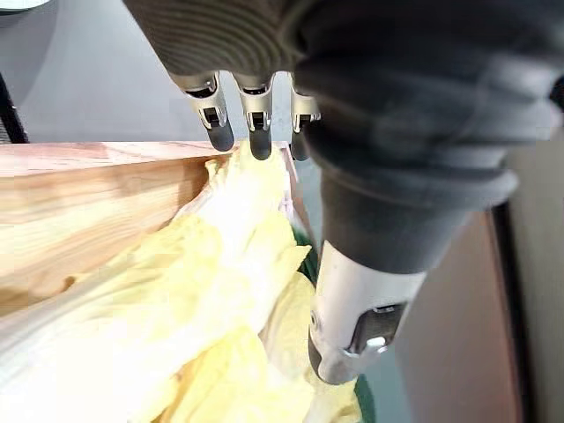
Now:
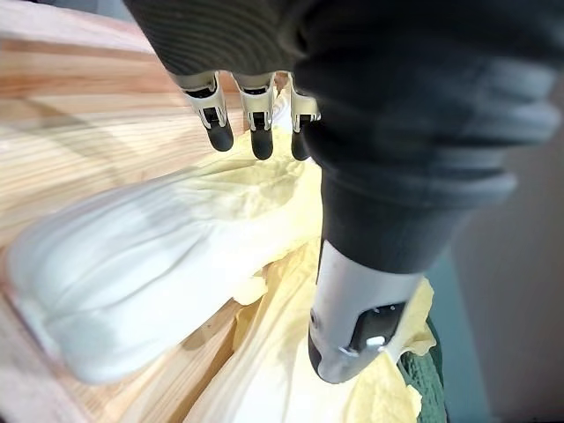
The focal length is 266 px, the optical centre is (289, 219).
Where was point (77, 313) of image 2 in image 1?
out of view
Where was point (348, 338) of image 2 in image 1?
on the gripper
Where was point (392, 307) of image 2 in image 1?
on the gripper
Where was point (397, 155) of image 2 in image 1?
on the gripper
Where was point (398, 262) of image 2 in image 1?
on the gripper
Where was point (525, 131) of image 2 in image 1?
on the gripper
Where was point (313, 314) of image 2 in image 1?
on the gripper
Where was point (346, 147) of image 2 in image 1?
on the gripper
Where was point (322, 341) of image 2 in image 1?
on the gripper
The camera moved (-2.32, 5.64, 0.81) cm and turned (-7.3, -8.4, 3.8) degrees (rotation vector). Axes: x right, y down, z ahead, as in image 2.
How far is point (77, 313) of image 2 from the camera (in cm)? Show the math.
Match in image 1: out of view, so can't triangulate
Estimated depth ≈ 11.6 cm
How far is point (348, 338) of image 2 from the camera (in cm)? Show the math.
Match in image 1: it moves with the camera, so can't triangulate
Estimated depth ≈ 8.8 cm
